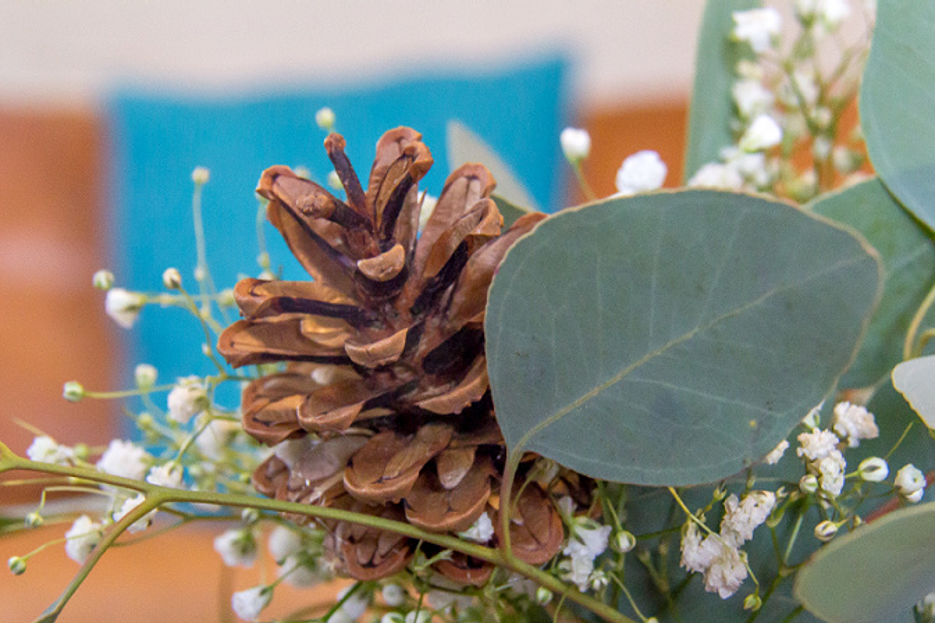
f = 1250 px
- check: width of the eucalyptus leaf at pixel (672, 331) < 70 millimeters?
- yes
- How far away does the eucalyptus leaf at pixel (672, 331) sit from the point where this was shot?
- ~18.8 centimeters
